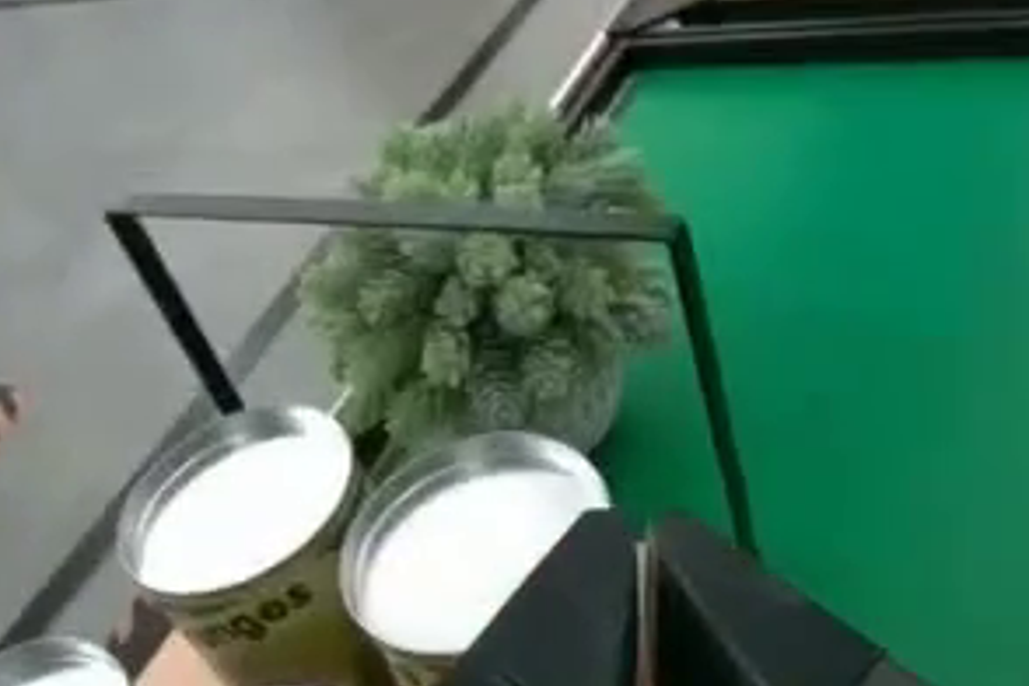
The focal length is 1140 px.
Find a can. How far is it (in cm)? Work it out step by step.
Position in the image: (460, 526)
Opposite edges: (365, 628), (546, 439)
Apparent span = √((546 − 365)² + (628 − 439)²) = 262 px
Real span ≈ 6.5 cm
Distance from the camera = focal length × real span ÷ apparent span = 1140 × 6.5 ÷ 262 = 28.3 cm
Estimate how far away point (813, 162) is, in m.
0.609
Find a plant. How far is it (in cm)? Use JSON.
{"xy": [481, 327], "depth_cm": 41.0}
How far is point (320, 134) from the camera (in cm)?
277.8
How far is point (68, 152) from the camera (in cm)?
307.1
